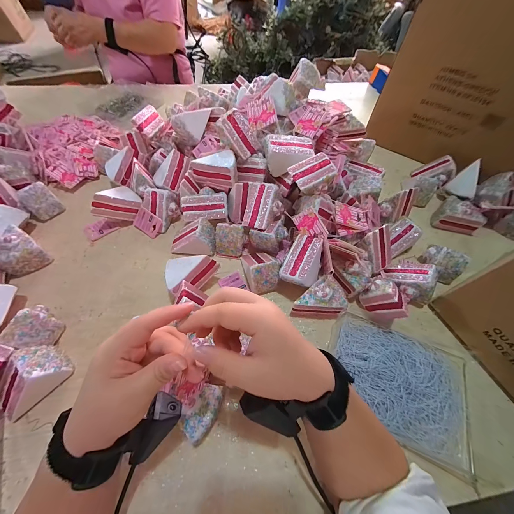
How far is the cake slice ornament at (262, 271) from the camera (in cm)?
43.8
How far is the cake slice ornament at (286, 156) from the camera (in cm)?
45.3
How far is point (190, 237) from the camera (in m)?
0.444
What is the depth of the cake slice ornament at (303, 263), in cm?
42.6
